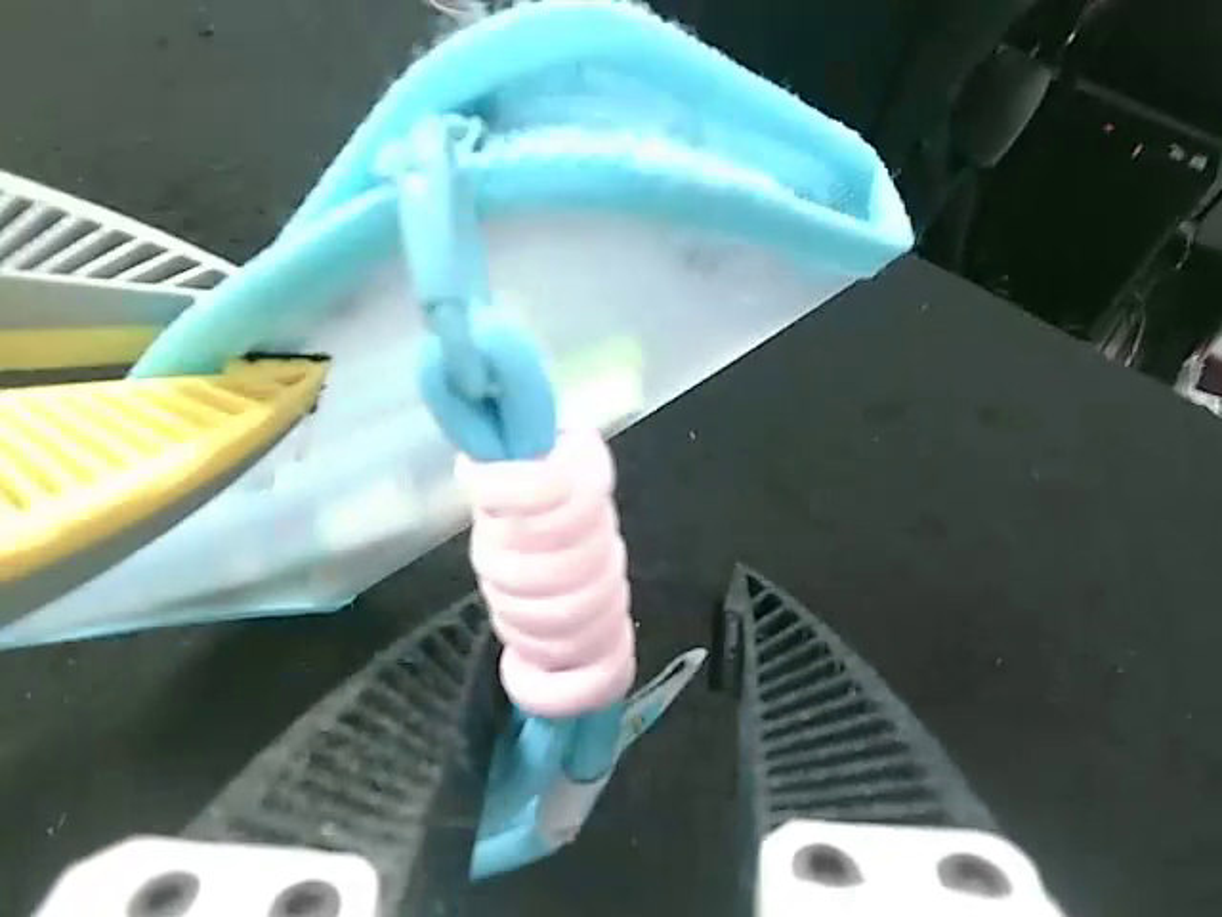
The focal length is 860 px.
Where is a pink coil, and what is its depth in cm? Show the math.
Position in the image: (548, 558)
Edges: (534, 460), (574, 713)
Size in pixels = √((574 - 534)² + (713 - 460)²) = 256 px
Physical size ≈ 3.3 cm
Distance from the camera = focal length × physical size / size in pixels = 860 × 3.3 / 256 = 11.1 cm
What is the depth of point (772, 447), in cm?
34.0
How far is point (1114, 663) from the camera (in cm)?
30.3
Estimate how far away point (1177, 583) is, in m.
0.328
